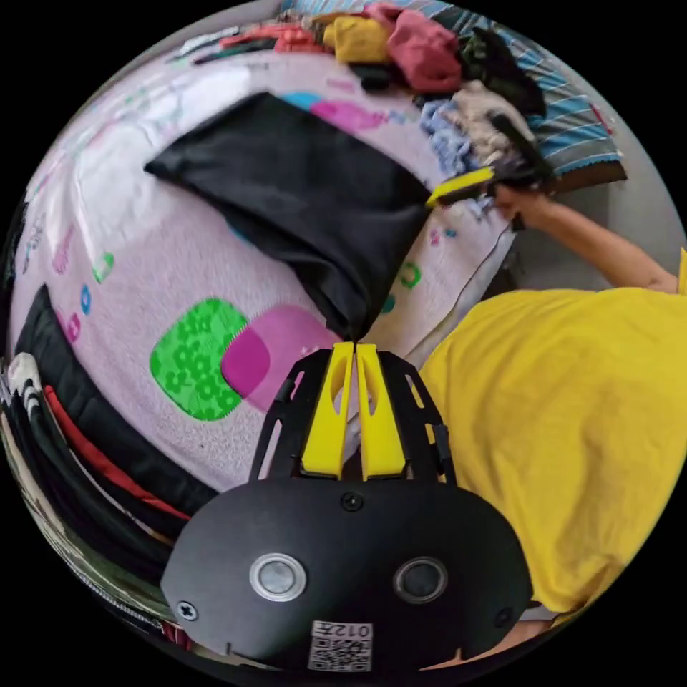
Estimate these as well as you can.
The depth of the point at (249, 324) minus the depth of the point at (303, 436) comes out to 16.8 centimeters.
The camera depth at the point at (421, 348) is 32.8 centimeters.
Taking depth into account, the point at (191, 303) and the point at (398, 342) are 30.7 centimeters apart.
When the point at (191, 303) and the point at (398, 342) are compared by distance to the camera, the closer is the point at (191, 303).
